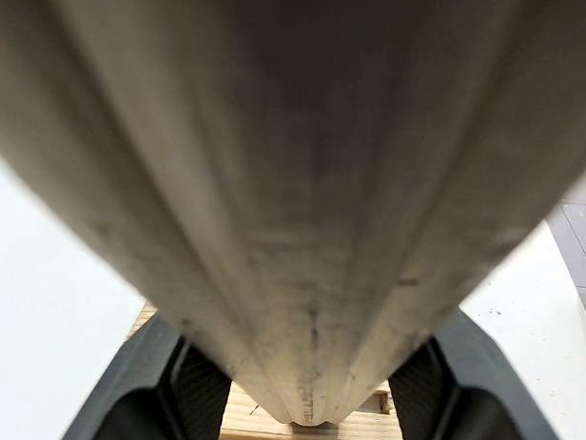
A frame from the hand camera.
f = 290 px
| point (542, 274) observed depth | 260 millimetres. |
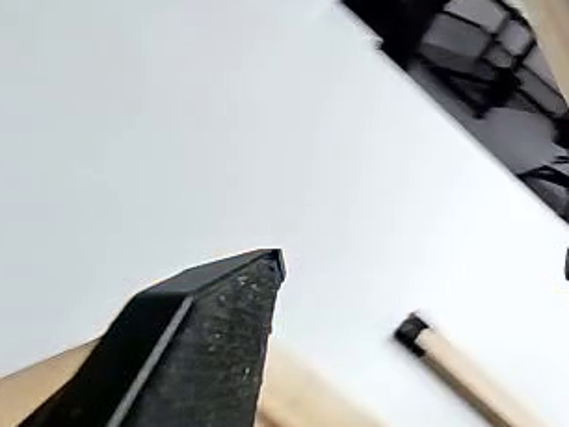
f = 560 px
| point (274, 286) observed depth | 104 millimetres. |
